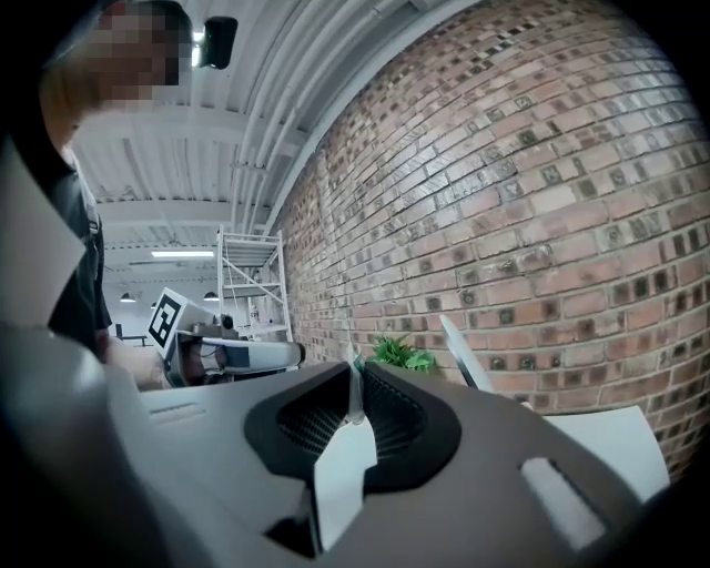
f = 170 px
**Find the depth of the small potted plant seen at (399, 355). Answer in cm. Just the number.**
42.7

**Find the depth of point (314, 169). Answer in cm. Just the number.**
106.8

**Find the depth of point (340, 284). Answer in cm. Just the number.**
86.3

